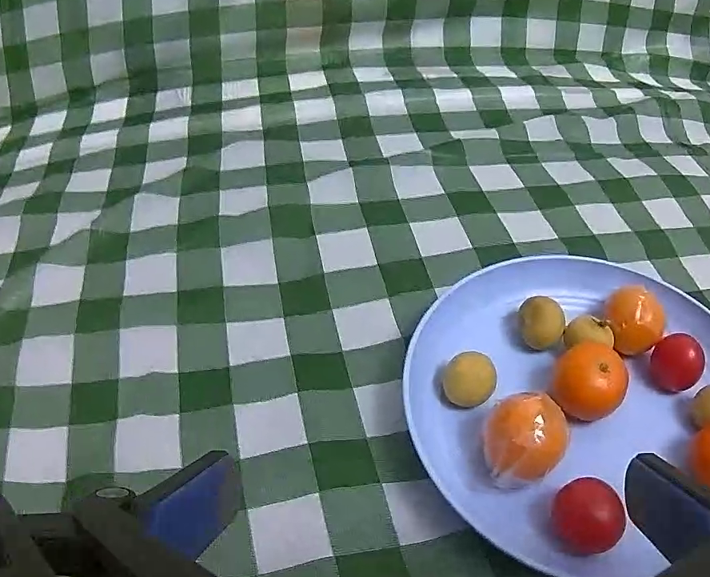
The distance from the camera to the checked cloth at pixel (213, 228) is three hundred eighty-two millimetres.
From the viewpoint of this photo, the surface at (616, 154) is four hundred sixty-three millimetres away.
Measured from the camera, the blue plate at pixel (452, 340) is three hundred six millimetres away.
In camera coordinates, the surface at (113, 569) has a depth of seventy-six millimetres.
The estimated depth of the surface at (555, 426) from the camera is two hundred forty-two millimetres.
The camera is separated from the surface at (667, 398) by two hundred eighty-six millimetres.
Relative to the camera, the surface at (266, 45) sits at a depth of five hundred twenty-four millimetres.
